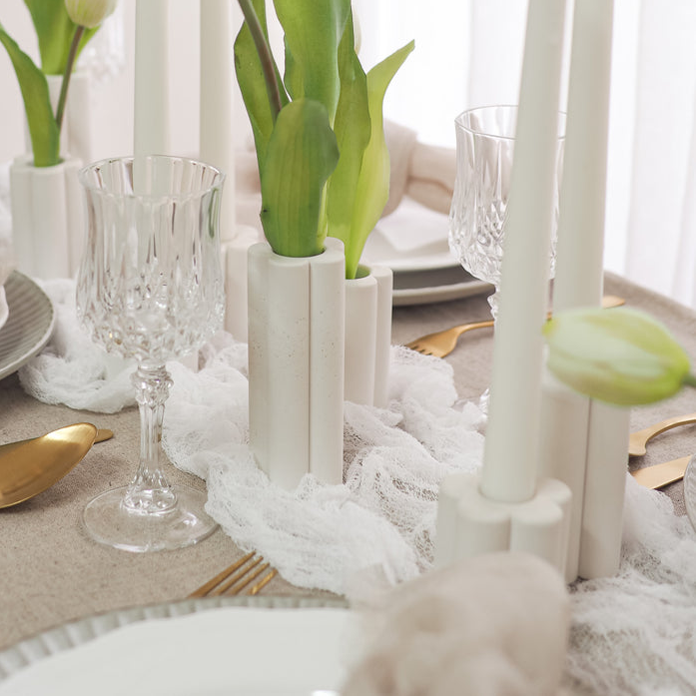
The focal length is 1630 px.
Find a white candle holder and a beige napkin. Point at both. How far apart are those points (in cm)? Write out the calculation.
White candle holder: pixel (501, 521), depth ≈ 58.8 cm
Beige napkin: pixel (403, 174), depth ≈ 112.5 cm
Gap across the image ≈ 12.8 cm
Depth gap = 112.5 - 58.8 = 53.7 cm
Total distance = √(gap across the image² + depth gap²) = √(12.8² + 53.7²) = 55.2 cm
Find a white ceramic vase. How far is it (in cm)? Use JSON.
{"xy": [296, 363], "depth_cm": 68.7}
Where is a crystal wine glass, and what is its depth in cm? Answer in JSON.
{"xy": [151, 319], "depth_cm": 67.0}
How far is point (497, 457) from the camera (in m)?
0.59
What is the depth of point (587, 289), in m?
0.63
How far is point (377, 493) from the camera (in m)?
0.70
